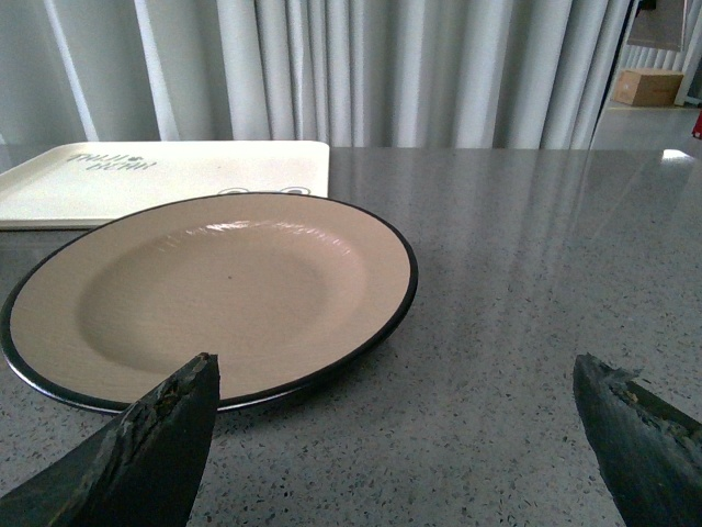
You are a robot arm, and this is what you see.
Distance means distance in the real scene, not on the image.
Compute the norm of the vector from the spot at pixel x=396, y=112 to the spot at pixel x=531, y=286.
42.7 cm
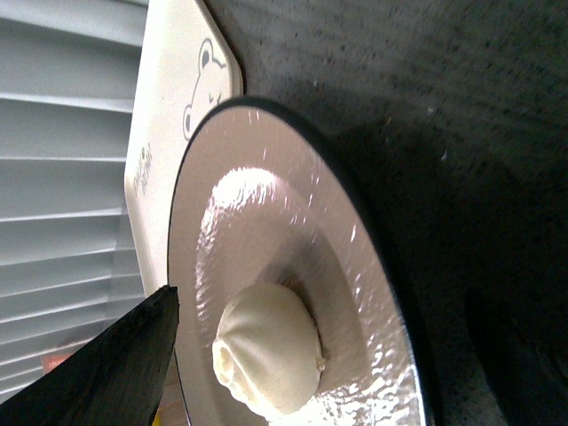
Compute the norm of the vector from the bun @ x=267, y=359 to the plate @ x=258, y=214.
7.6 cm
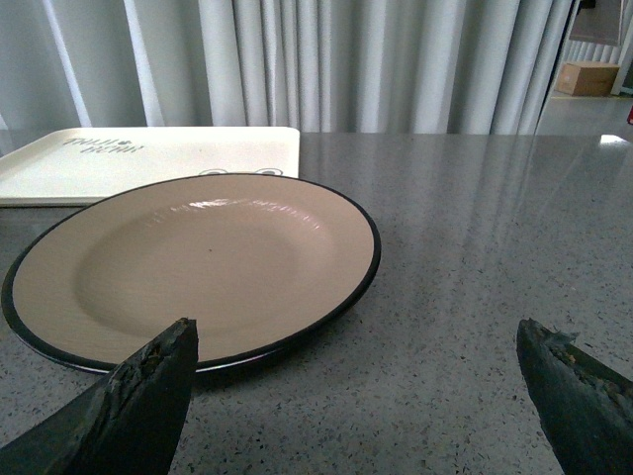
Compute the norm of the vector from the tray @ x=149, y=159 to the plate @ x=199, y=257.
30.1 cm
